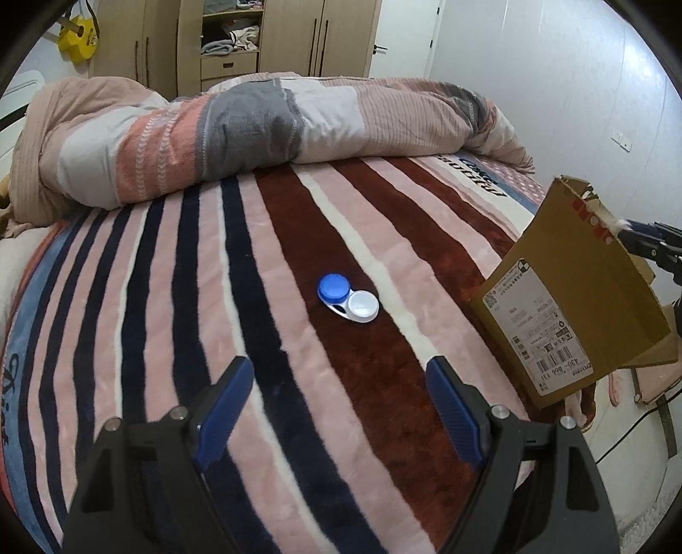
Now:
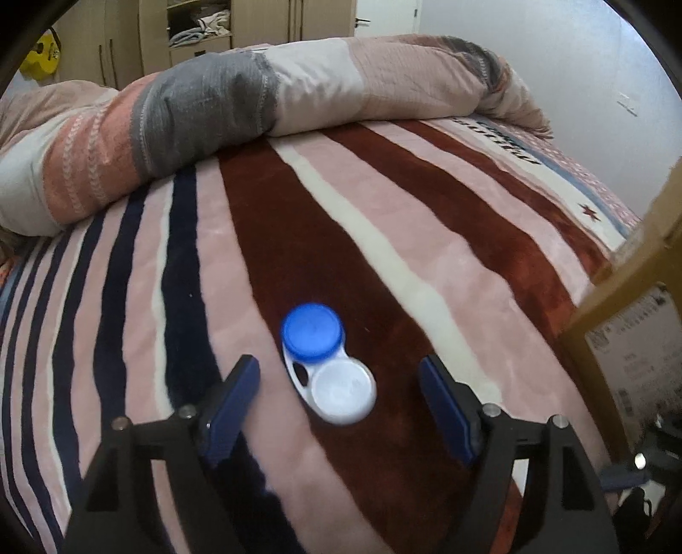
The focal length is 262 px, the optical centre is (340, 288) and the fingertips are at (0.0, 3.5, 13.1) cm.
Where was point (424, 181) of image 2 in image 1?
[396, 206]
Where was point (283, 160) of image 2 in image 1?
[302, 183]
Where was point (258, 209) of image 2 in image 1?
[287, 214]
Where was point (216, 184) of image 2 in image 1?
[255, 194]
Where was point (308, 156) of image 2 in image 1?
[320, 183]
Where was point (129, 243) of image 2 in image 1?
[193, 225]
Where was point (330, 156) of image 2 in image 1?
[335, 184]
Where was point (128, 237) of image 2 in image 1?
[191, 221]
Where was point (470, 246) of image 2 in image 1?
[413, 247]
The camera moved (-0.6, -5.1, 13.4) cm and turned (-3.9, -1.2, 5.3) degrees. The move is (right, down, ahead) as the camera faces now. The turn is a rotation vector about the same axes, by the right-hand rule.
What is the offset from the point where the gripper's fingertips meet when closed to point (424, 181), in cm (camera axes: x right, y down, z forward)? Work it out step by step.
In image 1: (396, 206)
Lens distortion: too large to triangulate
Depth by eye ~ 24.2 cm
Right of the camera ~ 8.7 cm
Down from the camera ~ -11.0 cm
From the fingertips = (right, down, depth) - fingertips = (8.7, -11.0, 24.2) - (0.0, 3.5, 13.1) = (8.7, -14.5, 11.1) cm
Between the fingers? no
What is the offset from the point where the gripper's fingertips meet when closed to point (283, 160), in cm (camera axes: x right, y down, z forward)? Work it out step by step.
In image 1: (302, 183)
Lens distortion: too large to triangulate
Depth by eye ~ 27.6 cm
Right of the camera ~ -6.6 cm
Down from the camera ~ -15.0 cm
From the fingertips = (right, down, depth) - fingertips = (-6.6, -15.0, 27.6) - (0.0, 3.5, 13.1) = (-6.6, -18.5, 14.5) cm
Between the fingers? no
